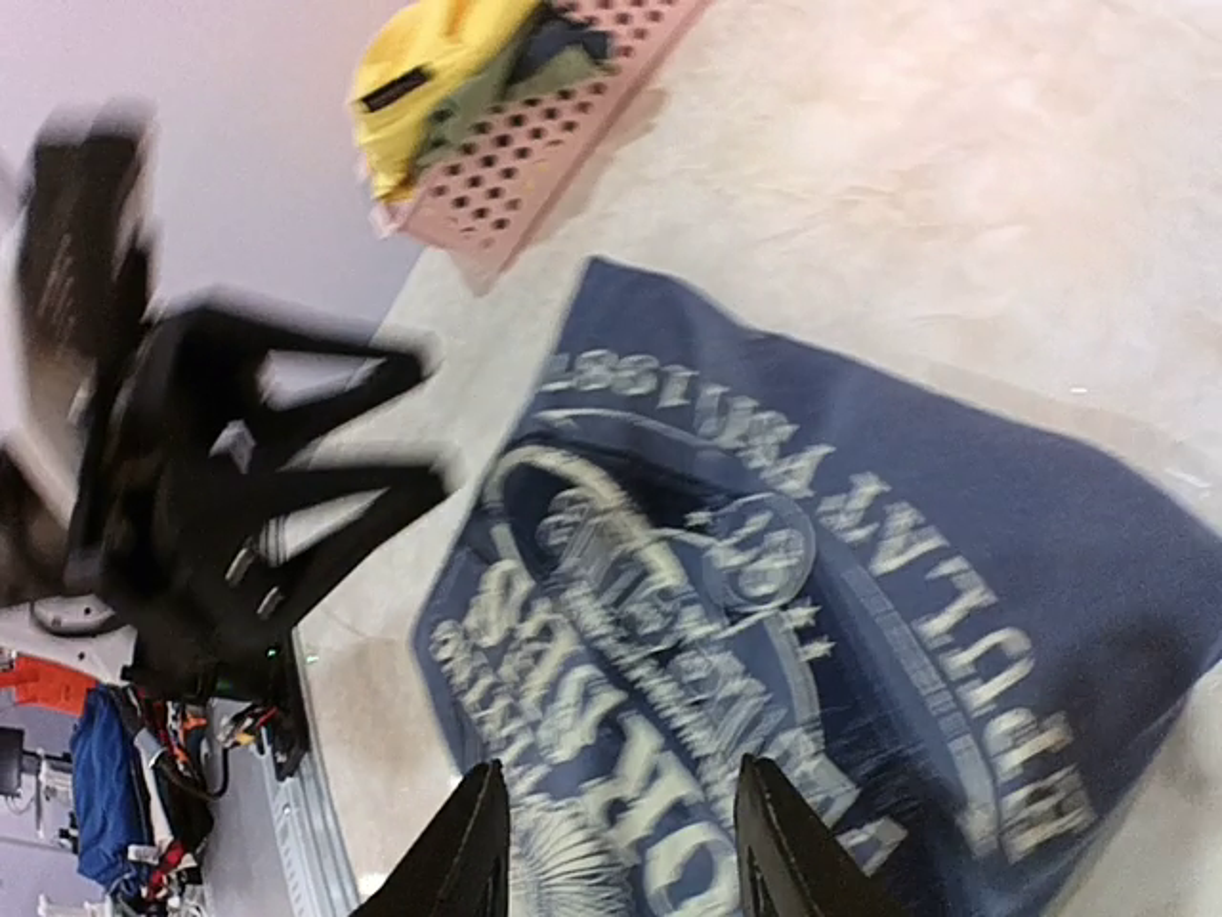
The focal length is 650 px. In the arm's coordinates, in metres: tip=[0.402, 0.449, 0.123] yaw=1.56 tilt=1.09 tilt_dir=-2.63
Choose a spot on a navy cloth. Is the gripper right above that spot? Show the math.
Navy cloth: at (739, 543)
Where the gripper would land: (846, 757)
Error right in the picture ≈ -0.029 m
Error up in the picture ≈ 0.066 m
Picture right, in the arm's axes = (cos(yaw), sin(yaw)) = (cos(1.56), sin(1.56)) = (0.011, 1.000)
Picture up, in the arm's axes = (-sin(yaw), cos(yaw)) = (-1.000, 0.011)
Move = error right · picture right + error up · picture up = -0.029 · (0.011, 1.000) + 0.066 · (-1.000, 0.011) = (-0.066, -0.028) m
Target = tip + move = (0.402, 0.449) + (-0.066, -0.028) = (0.336, 0.421) m
Distance to move = √((-0.066)² + (-0.028)²) = 0.072 m
Lined up (within 0.02 m)? 0.072 ≥ 0.02, so no
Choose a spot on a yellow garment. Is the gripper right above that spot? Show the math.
Yellow garment: at (447, 39)
Where the gripper would land: (846, 757)
Error right in the picture ≈ -0.101 m
Error up in the picture ≈ 0.332 m
Picture right, in the arm's axes = (cos(yaw), sin(yaw)) = (cos(1.56), sin(1.56)) = (0.011, 1.000)
Picture up, in the arm's axes = (-sin(yaw), cos(yaw)) = (-1.000, 0.011)
Move = error right · picture right + error up · picture up = -0.101 · (0.011, 1.000) + 0.332 · (-1.000, 0.011) = (-0.333, -0.097) m
Target = tip + move = (0.402, 0.449) + (-0.333, -0.097) = (0.069, 0.352) m
Distance to move = √((-0.333)² + (-0.097)²) = 0.347 m
Lined up (within 0.02 m)? 0.347 ≥ 0.02, so no
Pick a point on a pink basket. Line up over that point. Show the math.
Pink basket: at (482, 201)
Where the gripper would land: (846, 757)
Error right in the picture ≈ -0.166 m
Error up in the picture ≈ 0.306 m
Picture right, in the arm's axes = (cos(yaw), sin(yaw)) = (cos(1.56), sin(1.56)) = (0.011, 1.000)
Picture up, in the arm's axes = (-sin(yaw), cos(yaw)) = (-1.000, 0.011)
Move = error right · picture right + error up · picture up = -0.166 · (0.011, 1.000) + 0.306 · (-1.000, 0.011) = (-0.308, -0.163) m
Target = tip + move = (0.402, 0.449) + (-0.308, -0.163) = (0.094, 0.286) m
Distance to move = √((-0.308)² + (-0.163)²) = 0.348 m
Lined up before the move (within 0.02 m)? 0.348 ≥ 0.02, so no
